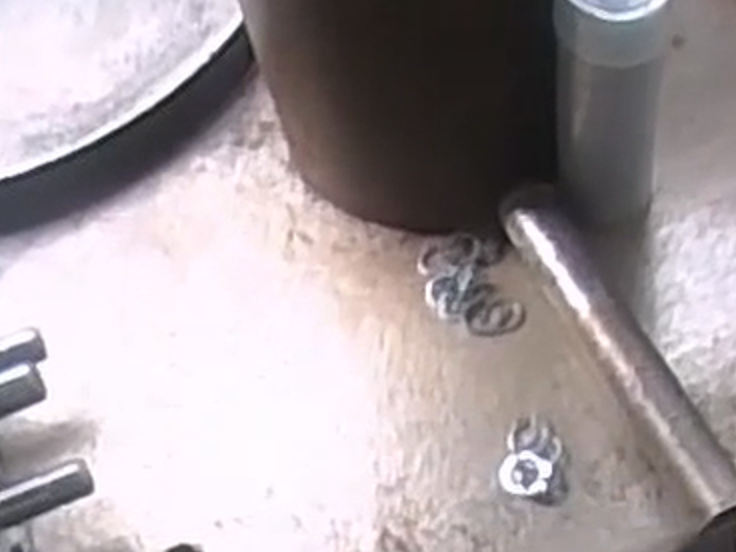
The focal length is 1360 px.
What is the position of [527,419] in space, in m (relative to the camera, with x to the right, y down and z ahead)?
(0.052, 0.047, 0.443)

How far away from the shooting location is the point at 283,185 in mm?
515

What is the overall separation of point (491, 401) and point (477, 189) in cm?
7.5

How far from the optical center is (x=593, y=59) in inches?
16.46

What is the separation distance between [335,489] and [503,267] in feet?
0.322

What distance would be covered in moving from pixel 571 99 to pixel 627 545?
0.480ft

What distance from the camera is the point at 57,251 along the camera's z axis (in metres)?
0.513

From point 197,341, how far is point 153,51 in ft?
0.392

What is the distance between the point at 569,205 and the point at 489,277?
0.038 metres

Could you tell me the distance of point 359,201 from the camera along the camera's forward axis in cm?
49.4

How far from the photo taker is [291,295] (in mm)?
487

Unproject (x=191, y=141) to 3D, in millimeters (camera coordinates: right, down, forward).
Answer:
(-64, -50, 533)

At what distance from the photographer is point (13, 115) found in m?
0.526

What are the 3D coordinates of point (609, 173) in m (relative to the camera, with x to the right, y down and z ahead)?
(0.083, -0.036, 0.463)

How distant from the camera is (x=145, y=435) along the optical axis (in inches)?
18.31

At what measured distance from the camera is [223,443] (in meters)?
0.458

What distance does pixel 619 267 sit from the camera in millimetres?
468
